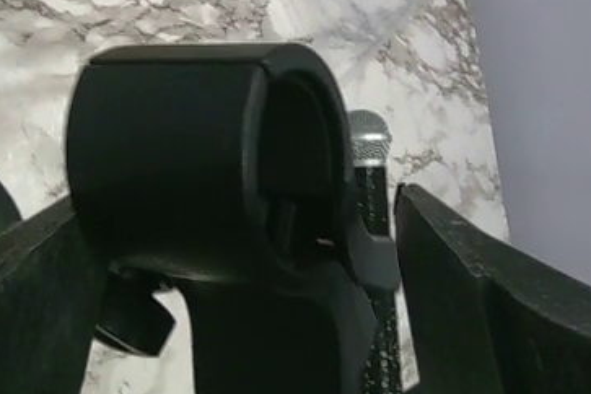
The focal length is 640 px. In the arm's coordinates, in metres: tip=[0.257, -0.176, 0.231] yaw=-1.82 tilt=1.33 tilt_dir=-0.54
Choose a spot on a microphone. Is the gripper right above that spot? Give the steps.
Microphone: pixel (368, 131)
Where the gripper would land: (253, 198)
Gap right in the image ≈ 0.309 m
Gap up in the image ≈ 0.125 m
Image right, in the arm's axes = (cos(yaw), sin(yaw)) = (cos(-1.82), sin(-1.82)) = (-0.247, -0.969)
Image up, in the arm's axes = (-sin(yaw), cos(yaw)) = (0.969, -0.247)
Move = gap right × image right + gap up × image up = 0.309 × (-0.247, -0.969) + 0.125 × (0.969, -0.247) = (0.045, -0.330) m
Goal = tip + move = (0.257, -0.176) + (0.045, -0.330) = (0.302, -0.506) m
Distance to move = √(0.045² + (-0.330)²) = 0.333 m
Lined up (within 0.02 m)? 0.333 ≥ 0.02, so no
